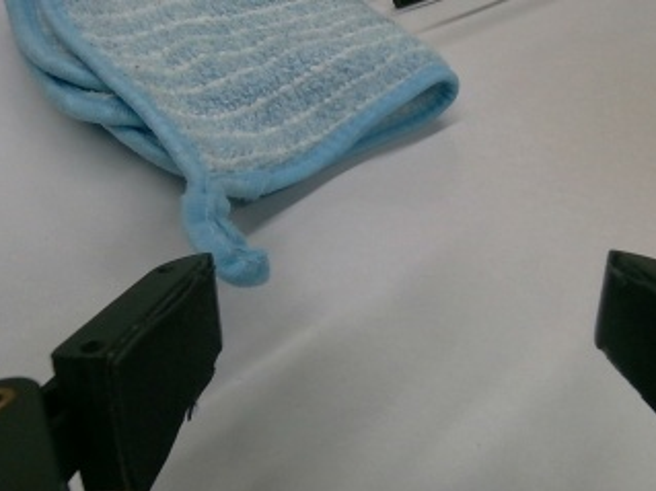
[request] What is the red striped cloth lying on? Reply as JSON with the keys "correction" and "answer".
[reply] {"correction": "The striped cloth is light blue and white, not red.", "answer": "It is lying on a plain white surface."}
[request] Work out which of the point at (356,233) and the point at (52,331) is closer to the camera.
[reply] the point at (52,331)
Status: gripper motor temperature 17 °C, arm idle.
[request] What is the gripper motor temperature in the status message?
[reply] The gripper motor temperature is 17 °C.
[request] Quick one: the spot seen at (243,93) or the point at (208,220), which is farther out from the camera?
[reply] the spot seen at (243,93)
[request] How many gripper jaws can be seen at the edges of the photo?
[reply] Two jaws.
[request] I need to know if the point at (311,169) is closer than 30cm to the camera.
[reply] yes
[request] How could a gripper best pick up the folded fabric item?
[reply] Pinch a folded edge and lift gently.
